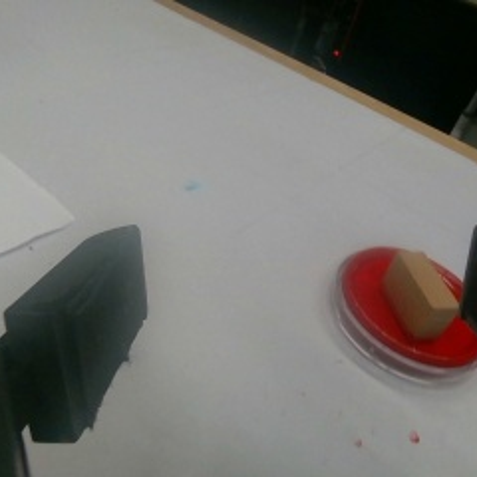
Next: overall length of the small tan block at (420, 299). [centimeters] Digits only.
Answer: 3.7
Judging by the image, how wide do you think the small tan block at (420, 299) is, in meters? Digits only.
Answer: 0.026
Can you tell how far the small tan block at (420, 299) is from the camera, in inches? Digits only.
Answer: 7.4
